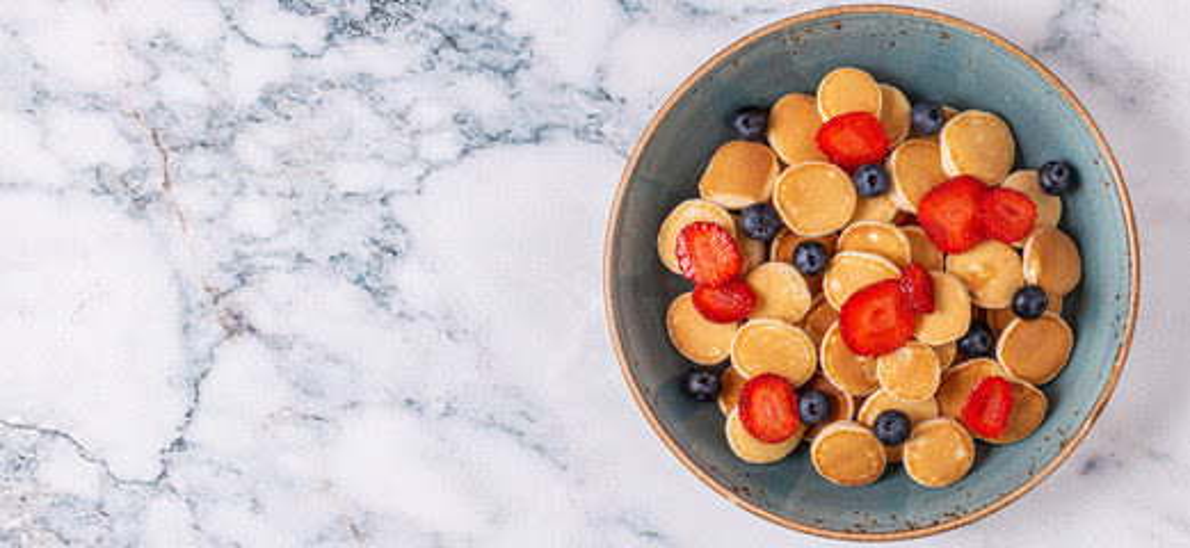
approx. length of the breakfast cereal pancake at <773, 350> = 4 cm
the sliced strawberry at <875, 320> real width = 3 cm
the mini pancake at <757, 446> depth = 78 cm
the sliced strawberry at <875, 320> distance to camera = 77 cm
